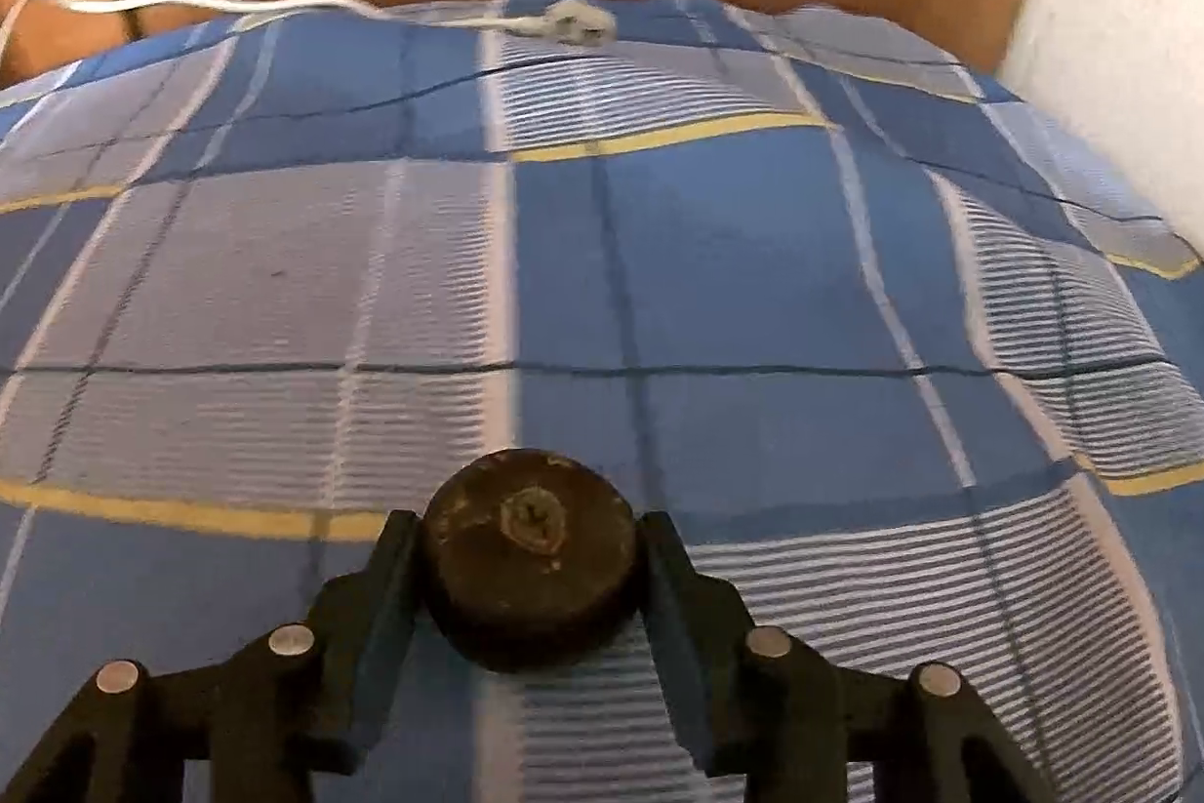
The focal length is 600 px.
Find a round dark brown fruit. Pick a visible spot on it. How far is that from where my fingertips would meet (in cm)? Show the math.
Where the fingertips would meet: at (532, 531), depth ≈ 12.9 cm
Round dark brown fruit: at (527, 537), depth ≈ 9.8 cm
Forward = object depth - fingertip depth = 9.8 - 12.9 = -3.1 cm
Right of the fingertips ≈ -0.1 cm
Down from the fingertips ≈ -0.8 cm
Straight-line distance = √(forward² + right² + down²) = √((-3.1)² + (-0.1)² + (-0.8)²) = 3.2 cm
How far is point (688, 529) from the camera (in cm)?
13.0
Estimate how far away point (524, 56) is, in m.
0.23
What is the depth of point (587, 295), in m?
0.18
